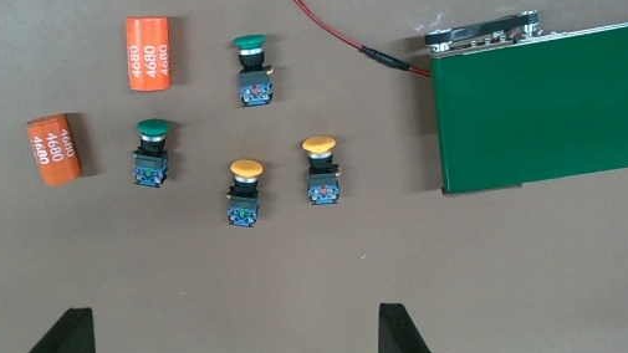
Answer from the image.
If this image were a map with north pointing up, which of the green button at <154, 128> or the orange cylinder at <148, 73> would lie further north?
the orange cylinder

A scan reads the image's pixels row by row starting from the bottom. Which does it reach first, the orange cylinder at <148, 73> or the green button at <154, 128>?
the green button

